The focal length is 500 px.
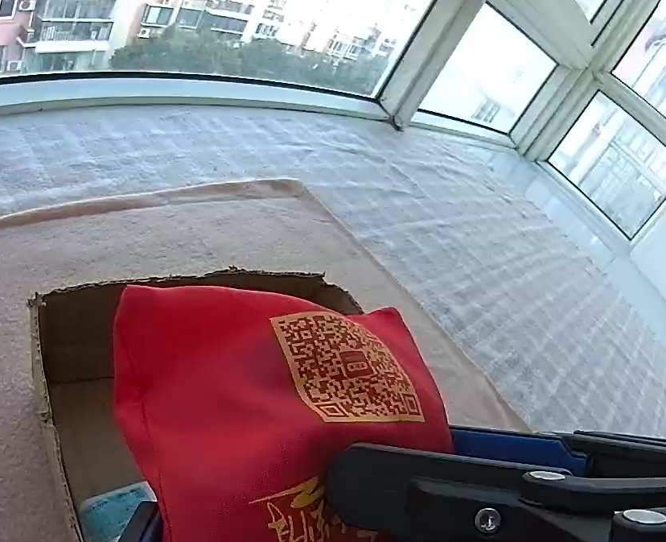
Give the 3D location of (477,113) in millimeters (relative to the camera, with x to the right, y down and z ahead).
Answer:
(369, -416, 1196)

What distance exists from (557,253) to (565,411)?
17.58 inches

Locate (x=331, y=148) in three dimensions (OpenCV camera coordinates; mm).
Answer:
(1, -165, 653)

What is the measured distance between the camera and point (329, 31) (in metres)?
0.702

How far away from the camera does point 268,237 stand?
0.412 m

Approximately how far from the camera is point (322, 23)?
2.233 ft

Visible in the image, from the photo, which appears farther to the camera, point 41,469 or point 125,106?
point 125,106

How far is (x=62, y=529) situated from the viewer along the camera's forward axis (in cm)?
17.1

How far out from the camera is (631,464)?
0.114 meters

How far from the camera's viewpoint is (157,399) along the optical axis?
0.116 m

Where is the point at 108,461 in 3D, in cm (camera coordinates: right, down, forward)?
(-10.5, 8.6, 20.2)

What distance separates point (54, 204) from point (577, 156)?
1.491 metres

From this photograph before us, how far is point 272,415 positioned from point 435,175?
724 mm

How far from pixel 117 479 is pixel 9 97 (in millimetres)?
415

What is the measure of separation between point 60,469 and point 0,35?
46.9 cm

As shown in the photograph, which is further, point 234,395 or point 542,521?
point 234,395

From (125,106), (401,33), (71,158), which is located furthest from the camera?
(401,33)

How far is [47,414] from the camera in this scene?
5.79 inches

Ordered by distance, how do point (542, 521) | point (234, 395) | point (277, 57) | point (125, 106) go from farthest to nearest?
point (277, 57), point (125, 106), point (234, 395), point (542, 521)

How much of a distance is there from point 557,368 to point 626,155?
3.738 feet

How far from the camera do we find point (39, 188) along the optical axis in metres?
0.341

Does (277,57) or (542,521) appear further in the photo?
(277,57)

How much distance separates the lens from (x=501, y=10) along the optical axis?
0.898 m
